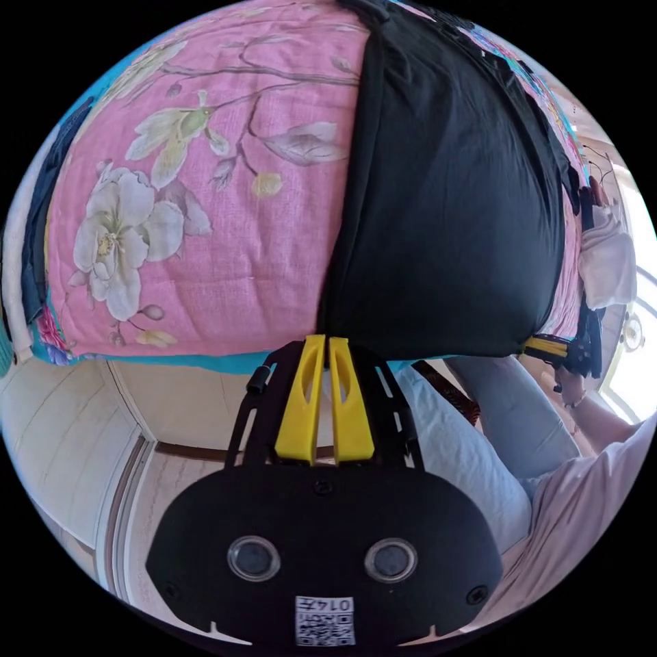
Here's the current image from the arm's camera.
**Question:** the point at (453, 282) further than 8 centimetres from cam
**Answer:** Yes

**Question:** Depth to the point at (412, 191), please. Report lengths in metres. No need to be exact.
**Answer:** Around 0.13 metres

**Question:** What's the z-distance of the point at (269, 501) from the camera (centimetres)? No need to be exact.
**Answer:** Around 4 centimetres

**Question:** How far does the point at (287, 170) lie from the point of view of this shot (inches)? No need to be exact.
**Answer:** Around 4 inches

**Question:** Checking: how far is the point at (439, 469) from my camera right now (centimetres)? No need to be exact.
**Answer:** Around 22 centimetres

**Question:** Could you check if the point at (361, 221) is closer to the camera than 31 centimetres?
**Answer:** Yes

